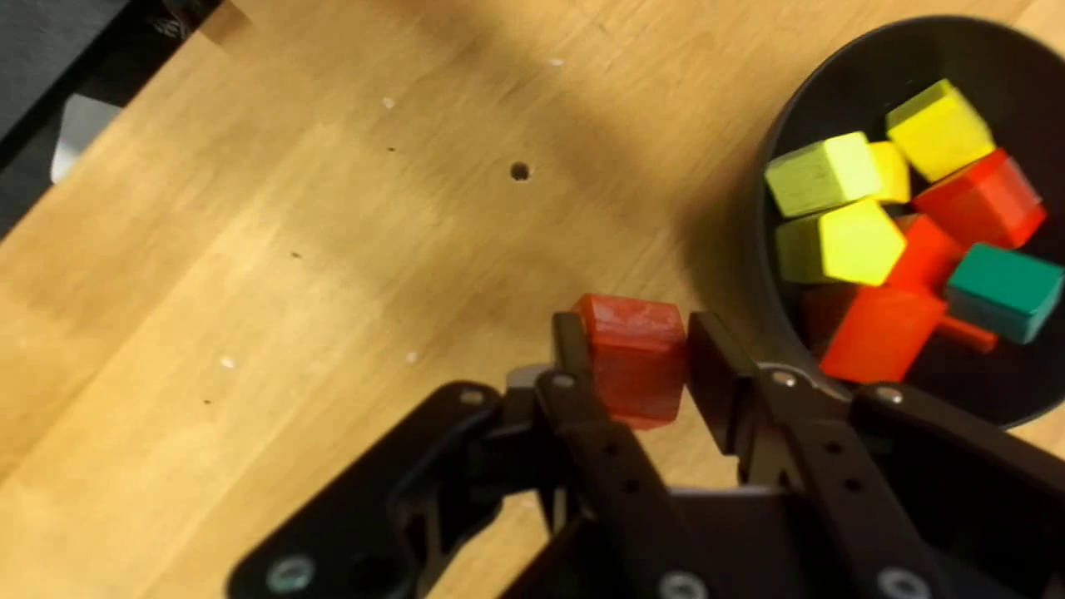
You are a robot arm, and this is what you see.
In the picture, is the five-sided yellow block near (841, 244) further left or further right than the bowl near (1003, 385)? left
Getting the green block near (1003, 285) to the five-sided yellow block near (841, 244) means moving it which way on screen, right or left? left
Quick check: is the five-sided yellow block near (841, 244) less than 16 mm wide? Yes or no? No.
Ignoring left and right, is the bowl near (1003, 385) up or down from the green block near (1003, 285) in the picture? down
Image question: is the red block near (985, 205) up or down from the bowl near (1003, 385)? up
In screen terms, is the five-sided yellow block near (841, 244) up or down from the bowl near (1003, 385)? up
